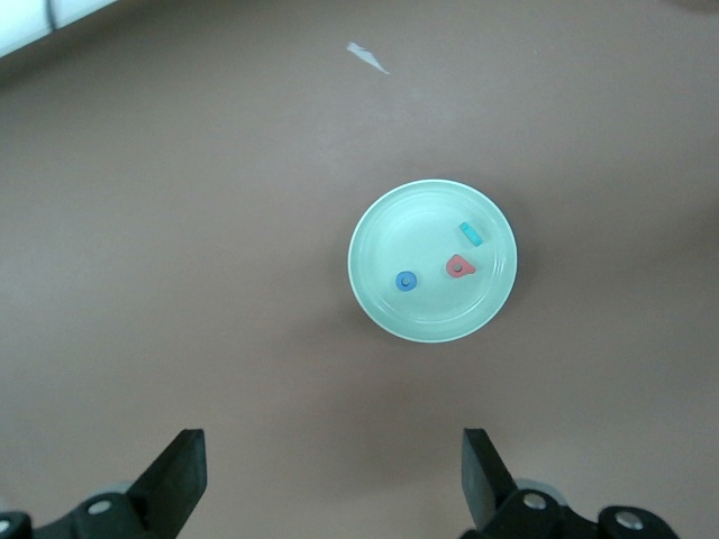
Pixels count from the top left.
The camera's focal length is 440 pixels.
point (57, 467) range from camera: 66.8 centimetres
point (422, 92) depth from viewpoint: 49.3 centimetres
lens-to-point (121, 42) distance: 51.1 centimetres
depth at point (223, 249): 55.9 centimetres
point (546, 510)–point (121, 42) distance: 62.0 centimetres
point (33, 302) depth: 60.5 centimetres
point (546, 510) camera distance: 10.0 centimetres
point (147, 423) observed depth: 63.4 centimetres
